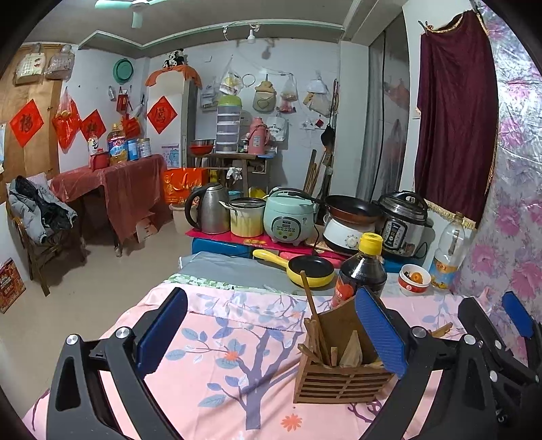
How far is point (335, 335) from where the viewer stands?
10.64 inches

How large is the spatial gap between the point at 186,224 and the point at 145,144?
0.85 m

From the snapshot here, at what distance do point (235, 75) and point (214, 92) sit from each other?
30.9cm

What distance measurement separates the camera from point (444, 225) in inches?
26.86

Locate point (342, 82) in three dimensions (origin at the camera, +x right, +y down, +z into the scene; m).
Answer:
(0.717, -1.500, 1.629)

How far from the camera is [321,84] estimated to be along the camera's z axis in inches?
70.51

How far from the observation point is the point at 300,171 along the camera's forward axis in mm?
2264

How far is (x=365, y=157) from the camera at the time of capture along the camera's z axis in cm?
193.0

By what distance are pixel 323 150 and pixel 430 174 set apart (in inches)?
59.59

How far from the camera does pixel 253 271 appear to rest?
26.83 inches

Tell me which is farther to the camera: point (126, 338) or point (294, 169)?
point (294, 169)

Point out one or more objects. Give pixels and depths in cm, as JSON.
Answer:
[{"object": "worktop", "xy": [217, 366], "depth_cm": 31.3}]

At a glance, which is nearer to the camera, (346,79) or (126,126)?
(346,79)

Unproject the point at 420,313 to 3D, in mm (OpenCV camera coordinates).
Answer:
(419, 235, 442)

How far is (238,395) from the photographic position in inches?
10.17

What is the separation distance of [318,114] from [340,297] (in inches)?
86.43

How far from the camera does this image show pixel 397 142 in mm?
1840

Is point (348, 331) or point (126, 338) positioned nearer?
point (126, 338)
